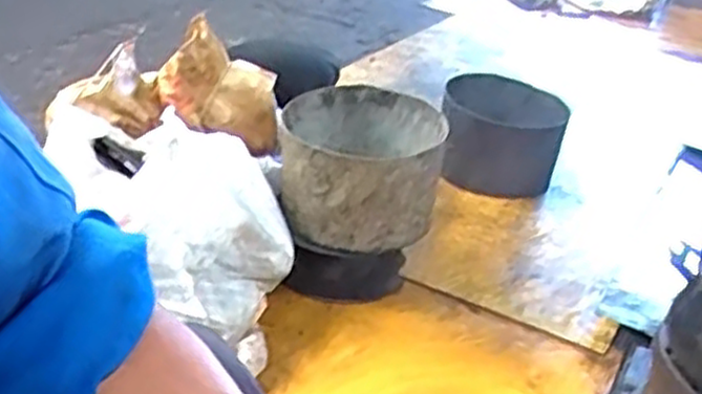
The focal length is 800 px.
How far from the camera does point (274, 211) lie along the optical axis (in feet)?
4.301

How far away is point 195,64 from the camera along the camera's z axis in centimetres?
134.5

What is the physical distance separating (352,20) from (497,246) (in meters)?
1.158

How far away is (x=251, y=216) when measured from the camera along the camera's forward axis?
1.258m

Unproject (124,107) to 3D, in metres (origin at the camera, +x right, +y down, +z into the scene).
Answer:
(-0.383, -0.152, 1.326)

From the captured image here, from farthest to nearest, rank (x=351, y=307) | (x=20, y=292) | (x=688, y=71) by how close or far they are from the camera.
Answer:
1. (x=688, y=71)
2. (x=351, y=307)
3. (x=20, y=292)

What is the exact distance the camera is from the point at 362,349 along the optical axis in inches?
51.64

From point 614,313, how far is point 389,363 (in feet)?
1.370

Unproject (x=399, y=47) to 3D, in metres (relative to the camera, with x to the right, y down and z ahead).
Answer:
(0.146, -0.458, 2.464)

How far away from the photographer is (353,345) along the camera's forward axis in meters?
1.319

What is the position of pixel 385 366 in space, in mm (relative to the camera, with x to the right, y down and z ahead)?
(55, 271, 1278)

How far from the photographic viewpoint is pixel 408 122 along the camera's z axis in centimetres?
142.9

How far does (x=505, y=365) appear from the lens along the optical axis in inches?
51.60

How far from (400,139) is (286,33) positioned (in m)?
1.179

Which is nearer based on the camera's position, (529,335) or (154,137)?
(154,137)

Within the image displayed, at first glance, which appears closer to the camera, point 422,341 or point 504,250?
point 422,341

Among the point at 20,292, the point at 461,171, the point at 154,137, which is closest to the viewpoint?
the point at 20,292

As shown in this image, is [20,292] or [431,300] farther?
[431,300]

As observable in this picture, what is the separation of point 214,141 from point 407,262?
447 mm

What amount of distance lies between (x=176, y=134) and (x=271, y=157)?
0.282 meters

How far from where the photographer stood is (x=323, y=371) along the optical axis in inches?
49.98

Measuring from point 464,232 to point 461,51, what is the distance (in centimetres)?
92.7

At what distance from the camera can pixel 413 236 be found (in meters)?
1.366
